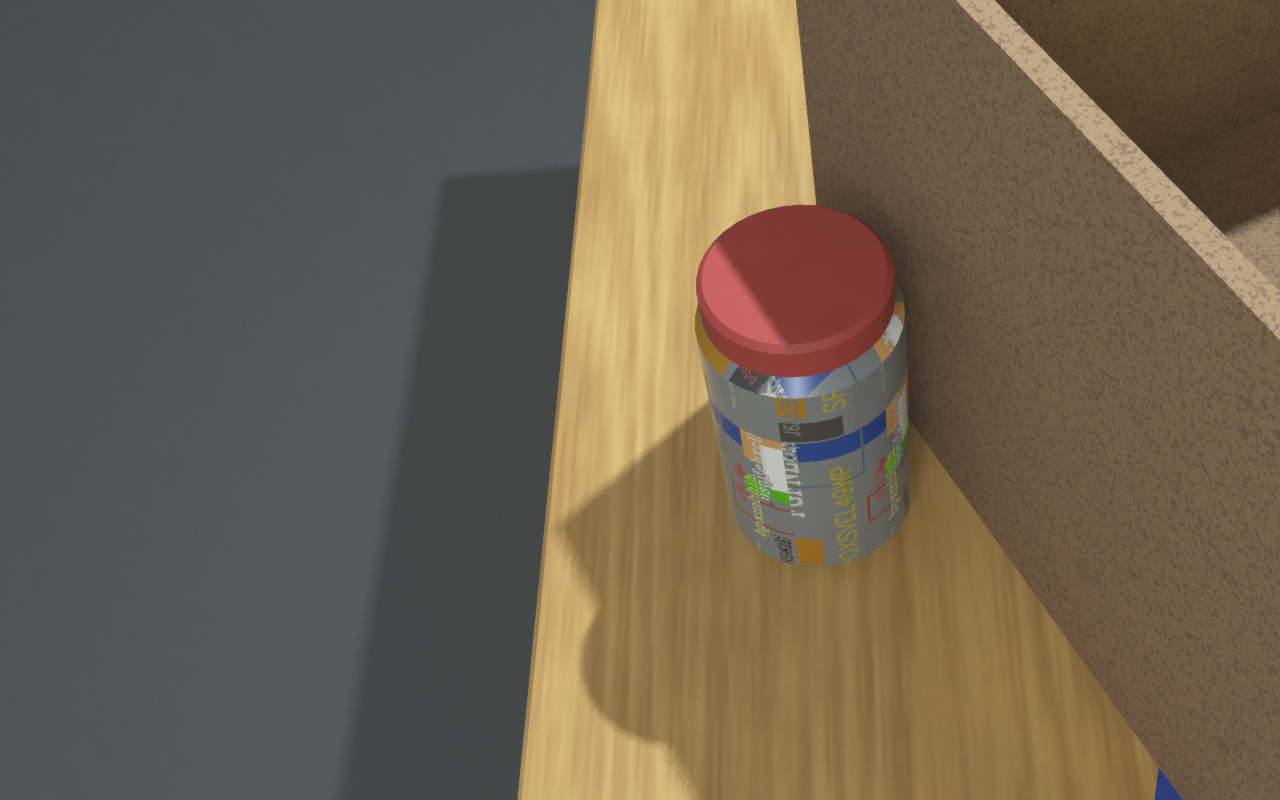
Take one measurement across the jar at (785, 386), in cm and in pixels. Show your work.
Actual span ≈ 6.3 cm
Edges: (707, 390), (907, 381)
Span in pixels = √((907 − 707)² + (390 − 381)²) = 200 px
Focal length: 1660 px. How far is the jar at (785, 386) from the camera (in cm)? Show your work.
Depth = focal length × actual span / span in pixels = 1660 × 6.3 / 200 = 52.3 cm
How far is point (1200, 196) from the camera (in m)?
0.654
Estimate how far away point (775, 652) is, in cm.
56.4
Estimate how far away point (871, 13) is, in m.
0.478
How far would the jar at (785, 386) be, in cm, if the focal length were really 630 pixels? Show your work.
Depth = focal length × actual span / span in pixels = 630 × 6.3 / 200 = 19.8 cm
